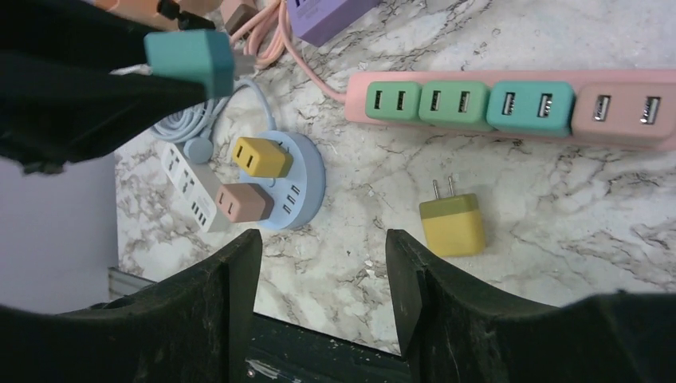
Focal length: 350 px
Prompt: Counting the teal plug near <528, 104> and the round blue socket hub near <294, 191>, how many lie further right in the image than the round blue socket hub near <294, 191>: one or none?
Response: one

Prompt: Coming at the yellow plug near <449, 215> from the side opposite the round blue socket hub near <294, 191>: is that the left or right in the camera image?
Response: right

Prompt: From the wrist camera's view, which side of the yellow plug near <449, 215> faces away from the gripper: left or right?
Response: right

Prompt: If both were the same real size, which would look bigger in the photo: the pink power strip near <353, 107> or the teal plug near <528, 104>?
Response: the teal plug

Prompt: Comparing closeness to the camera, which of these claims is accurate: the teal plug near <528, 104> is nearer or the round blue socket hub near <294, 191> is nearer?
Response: the teal plug is nearer

